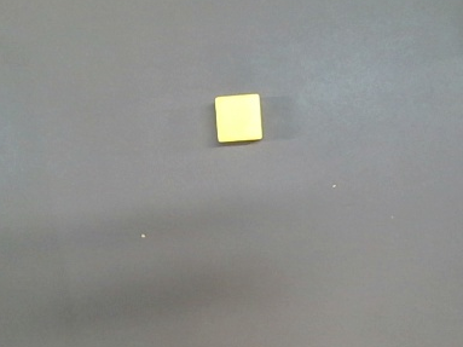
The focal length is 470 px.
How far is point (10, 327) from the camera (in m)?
0.62
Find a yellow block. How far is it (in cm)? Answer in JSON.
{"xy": [238, 113], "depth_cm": 52.3}
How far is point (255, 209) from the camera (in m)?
0.58
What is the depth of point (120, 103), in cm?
56.7
